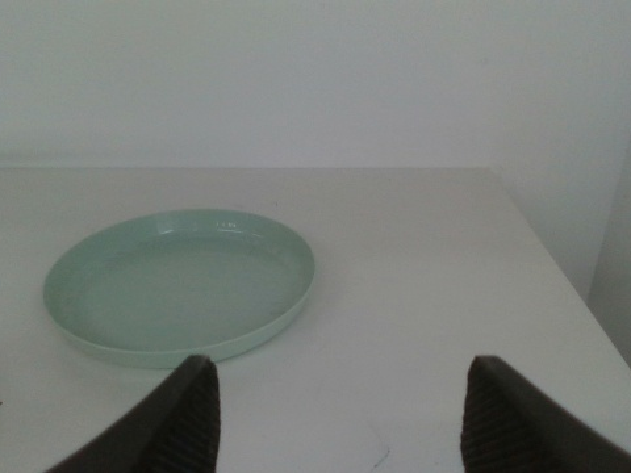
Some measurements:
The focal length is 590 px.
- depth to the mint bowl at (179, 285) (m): 0.445
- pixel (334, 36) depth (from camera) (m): 0.580
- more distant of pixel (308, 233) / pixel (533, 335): pixel (308, 233)
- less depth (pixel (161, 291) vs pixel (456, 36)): pixel (161, 291)
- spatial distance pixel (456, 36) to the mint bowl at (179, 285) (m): 0.360
